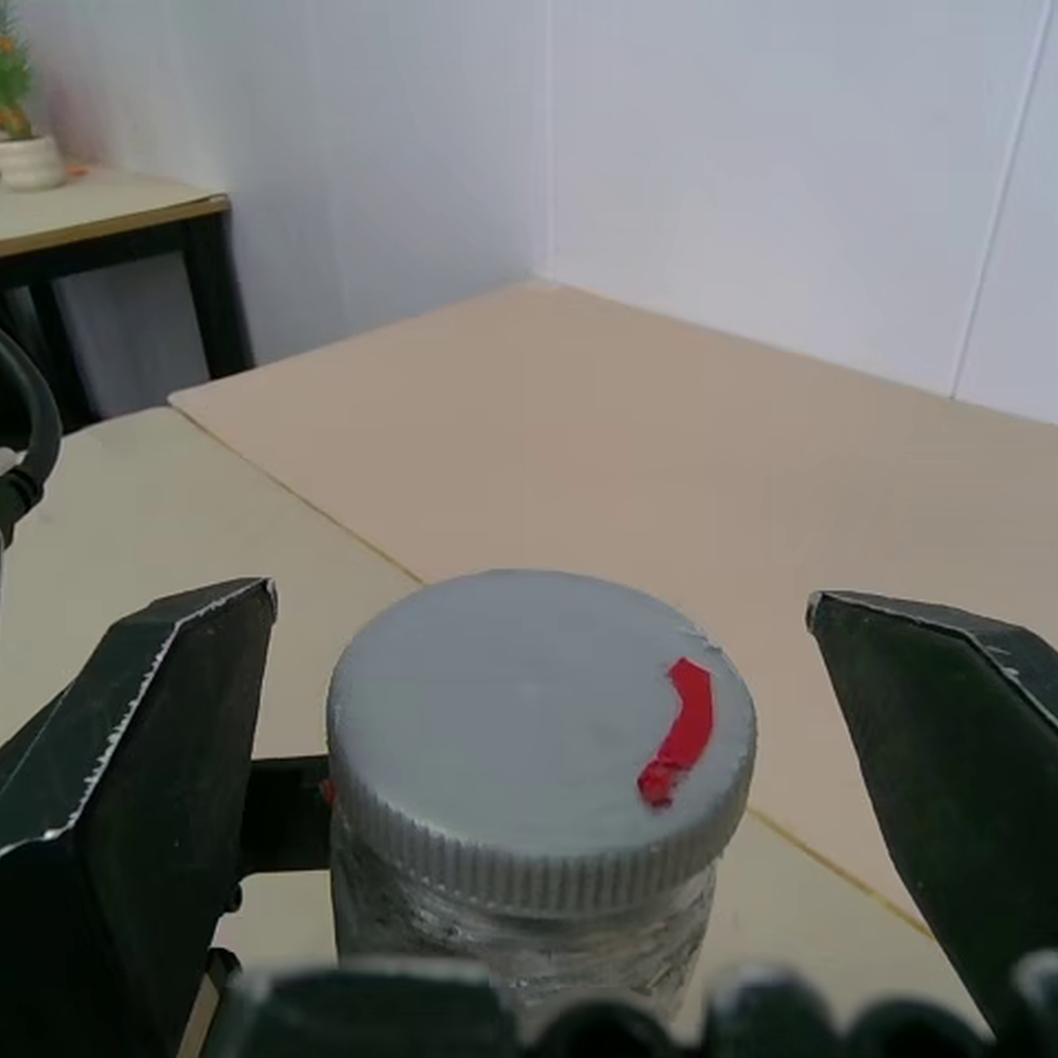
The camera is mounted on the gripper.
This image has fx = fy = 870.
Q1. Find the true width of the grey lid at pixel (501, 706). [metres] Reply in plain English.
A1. The true width of the grey lid at pixel (501, 706) is 0.041 m.

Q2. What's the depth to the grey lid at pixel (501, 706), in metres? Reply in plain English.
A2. From the viewpoint of this photo, the grey lid at pixel (501, 706) is 0.082 m away.

